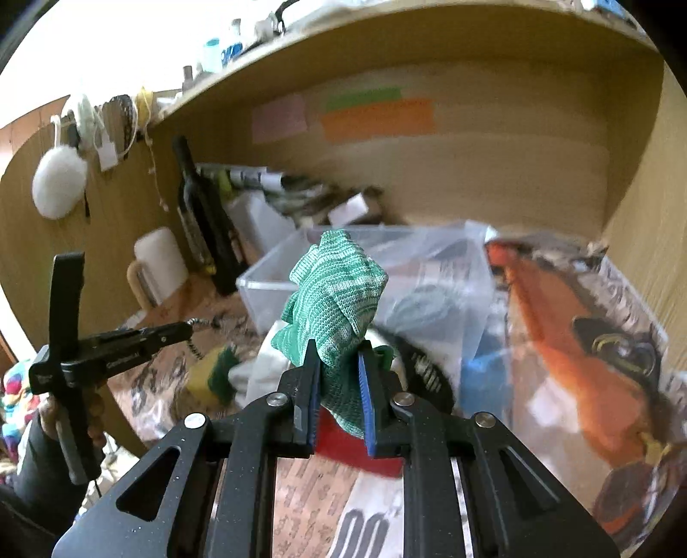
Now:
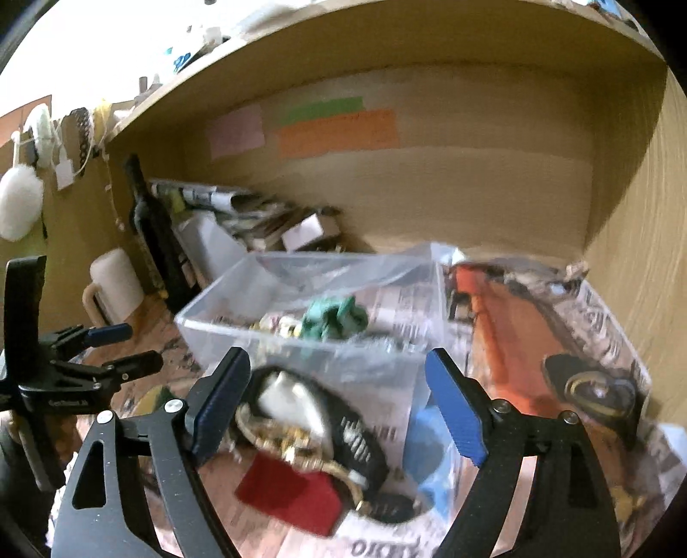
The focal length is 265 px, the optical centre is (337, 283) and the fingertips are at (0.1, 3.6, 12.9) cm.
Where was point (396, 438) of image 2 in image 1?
[452, 383]
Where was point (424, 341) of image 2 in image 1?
[466, 305]
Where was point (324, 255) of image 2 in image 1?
[373, 228]
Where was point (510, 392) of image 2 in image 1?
[547, 346]
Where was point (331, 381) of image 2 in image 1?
[390, 333]
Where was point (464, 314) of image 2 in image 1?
[499, 283]
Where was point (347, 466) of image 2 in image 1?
[420, 396]
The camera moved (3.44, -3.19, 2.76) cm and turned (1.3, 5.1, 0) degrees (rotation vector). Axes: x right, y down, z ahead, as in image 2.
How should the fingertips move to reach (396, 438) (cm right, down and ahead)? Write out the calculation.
Match in image 1: (452, 383)
Lens distortion: too large to triangulate
Depth ≈ 18.5 cm
Right of the camera ≈ 4.8 cm
Down from the camera ≈ 12.5 cm
From the fingertips = (right, down, depth) − fingertips = (4.8, 12.5, 18.5) − (0.1, 3.6, 12.9) = (4.7, 8.9, 5.6) cm
Between the fingers? no
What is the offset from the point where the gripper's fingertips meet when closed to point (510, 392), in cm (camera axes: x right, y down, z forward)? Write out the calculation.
Match in image 1: (547, 346)
Lens distortion: too large to triangulate
Depth ≈ 19.6 cm
Right of the camera ≈ 16.4 cm
Down from the camera ≈ 10.3 cm
From the fingertips = (right, down, depth) − fingertips = (16.4, 10.3, 19.6) − (0.1, 3.6, 12.9) = (16.3, 6.7, 6.7) cm
Between the fingers? no
